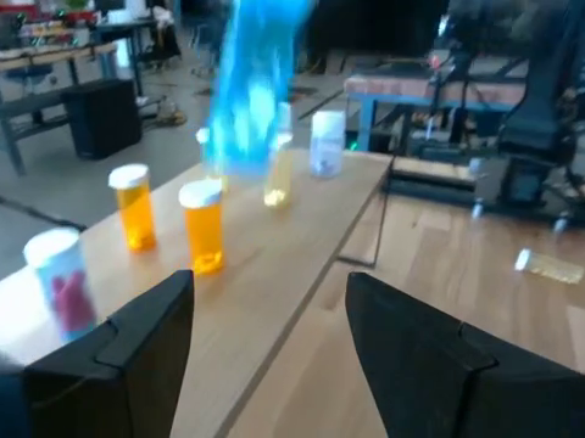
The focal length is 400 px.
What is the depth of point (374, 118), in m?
1.707
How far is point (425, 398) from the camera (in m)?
0.071
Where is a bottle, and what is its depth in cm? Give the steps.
Position in the image: (329, 121)
Edge pixels: (325, 177), (329, 111)
Apparent size = sqrt((329 - 325)**2 + (177 - 111)**2) = 66 px
Physical size ~ 6.8 cm
Depth = focal length * physical size / apparent size = 400 * 6.8 / 66 = 41.2 cm
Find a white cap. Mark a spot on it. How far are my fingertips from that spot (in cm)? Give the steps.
Where the fingertips would meet: pixel (278, 291), depth ~ 11.0 cm
White cap: pixel (199, 194), depth ~ 25.1 cm
Ahead = object depth - fingertip depth = 25.1 - 11.0 = 14.1 cm
Right of the fingertips ~ -3.7 cm
Down from the fingertips ~ -3.7 cm
Distance = sqrt(ahead**2 + right**2 + down**2) = sqrt(14.1**2 + (-3.7)**2 + (-3.7)**2) = 15.0 cm
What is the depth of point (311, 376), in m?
0.377
